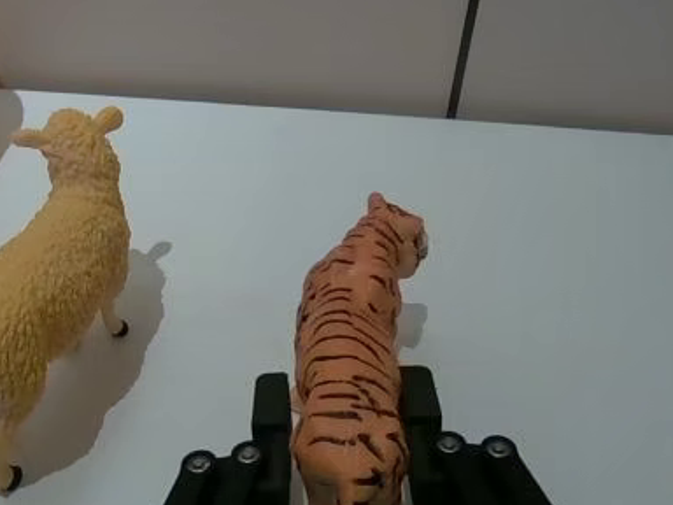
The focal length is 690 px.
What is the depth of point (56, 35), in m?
0.309
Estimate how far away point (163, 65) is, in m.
0.315
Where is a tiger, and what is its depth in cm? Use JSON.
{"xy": [356, 335], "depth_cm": 16.0}
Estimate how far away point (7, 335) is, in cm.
15.0
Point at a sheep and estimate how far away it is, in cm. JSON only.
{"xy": [41, 283], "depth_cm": 16.0}
